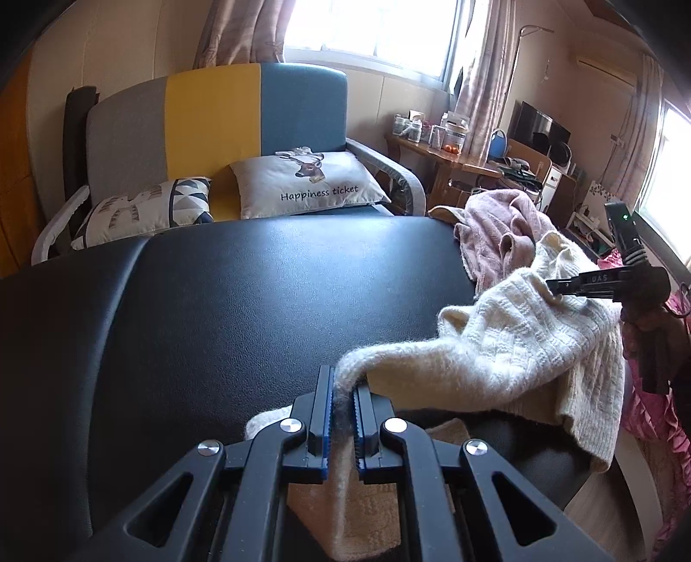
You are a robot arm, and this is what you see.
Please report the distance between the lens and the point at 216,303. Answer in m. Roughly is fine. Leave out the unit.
0.29
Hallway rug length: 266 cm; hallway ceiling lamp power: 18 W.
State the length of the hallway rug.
266 cm
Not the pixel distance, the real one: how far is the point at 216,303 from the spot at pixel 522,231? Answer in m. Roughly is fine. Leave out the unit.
0.51
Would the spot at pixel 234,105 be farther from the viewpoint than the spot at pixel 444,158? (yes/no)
no
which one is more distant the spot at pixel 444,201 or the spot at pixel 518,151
spot at pixel 518,151
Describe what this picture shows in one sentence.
A black gripper pinches a cream knit garment lying on a black leather-like surface, with a striped sofa, a desk and bright windows in the room behind.
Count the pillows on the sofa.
There are two pillows on the sofa.
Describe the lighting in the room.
Daylight, with overexposed windows
